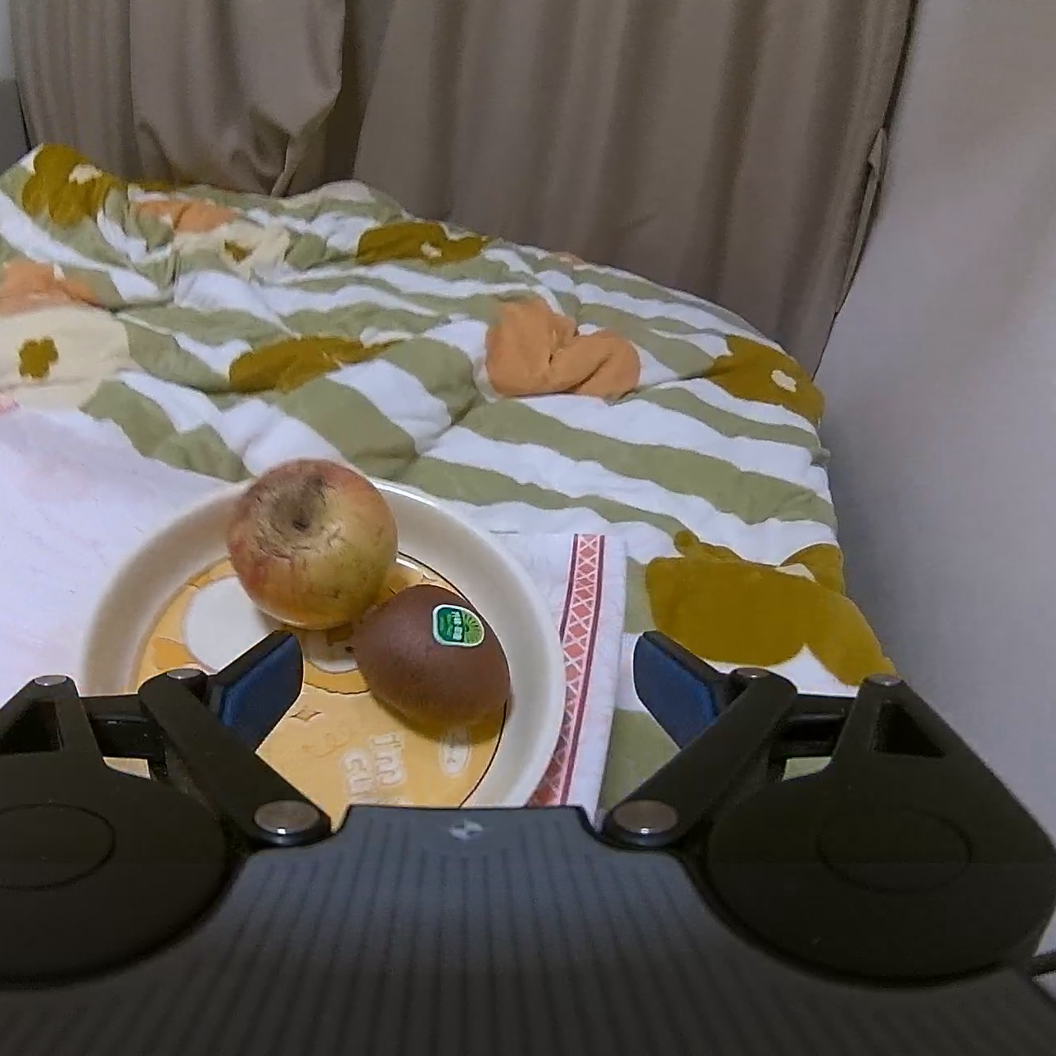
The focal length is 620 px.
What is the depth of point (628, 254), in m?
1.244
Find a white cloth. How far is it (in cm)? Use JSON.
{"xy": [38, 500], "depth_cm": 30.5}
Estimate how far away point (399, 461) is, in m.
0.652
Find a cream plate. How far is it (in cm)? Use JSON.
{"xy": [530, 615], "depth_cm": 25.8}
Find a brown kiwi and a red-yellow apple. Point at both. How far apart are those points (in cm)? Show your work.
Brown kiwi: at (431, 668), depth ≈ 22.5 cm
Red-yellow apple: at (313, 553), depth ≈ 23.4 cm
Gap across the image ≈ 6.3 cm
Depth gap = 23.4 − 22.5 = 0.9 cm
Distance = √(gap across the image² + depth gap²) = √(6.3² + 0.9²) = 6.4 cm
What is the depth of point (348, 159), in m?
1.231
